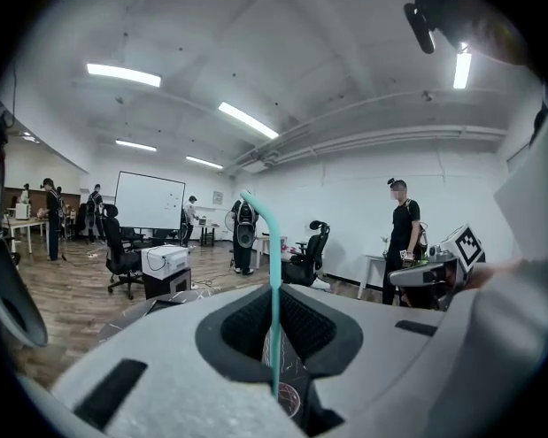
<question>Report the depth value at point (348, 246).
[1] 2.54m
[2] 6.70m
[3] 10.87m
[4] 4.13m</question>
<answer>1</answer>
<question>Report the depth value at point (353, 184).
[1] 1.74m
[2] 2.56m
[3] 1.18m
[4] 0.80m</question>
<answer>2</answer>
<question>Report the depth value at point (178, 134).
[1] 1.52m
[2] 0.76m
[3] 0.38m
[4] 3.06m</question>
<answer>4</answer>
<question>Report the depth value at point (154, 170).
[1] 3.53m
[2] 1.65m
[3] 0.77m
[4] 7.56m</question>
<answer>1</answer>
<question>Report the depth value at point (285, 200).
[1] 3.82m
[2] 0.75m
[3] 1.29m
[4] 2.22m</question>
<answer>1</answer>
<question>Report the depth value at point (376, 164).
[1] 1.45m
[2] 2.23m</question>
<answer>2</answer>
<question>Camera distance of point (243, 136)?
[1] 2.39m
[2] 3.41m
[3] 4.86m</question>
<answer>2</answer>
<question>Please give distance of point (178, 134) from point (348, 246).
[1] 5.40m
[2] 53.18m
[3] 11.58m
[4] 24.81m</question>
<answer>1</answer>
